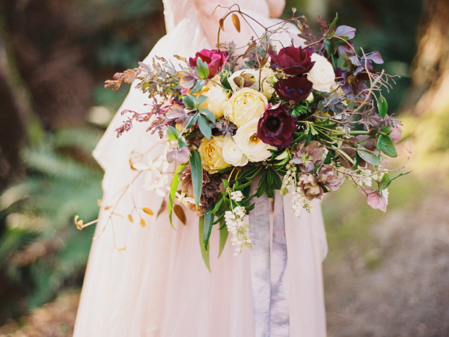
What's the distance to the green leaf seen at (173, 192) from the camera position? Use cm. ~94.0 centimetres
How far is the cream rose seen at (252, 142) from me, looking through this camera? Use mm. ~886 millimetres
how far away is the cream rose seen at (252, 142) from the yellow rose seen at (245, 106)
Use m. ~0.056 metres
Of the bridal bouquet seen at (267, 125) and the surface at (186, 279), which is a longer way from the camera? the surface at (186, 279)
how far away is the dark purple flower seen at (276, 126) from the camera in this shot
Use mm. ~873 millimetres
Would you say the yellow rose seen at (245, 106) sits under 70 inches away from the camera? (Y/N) Y
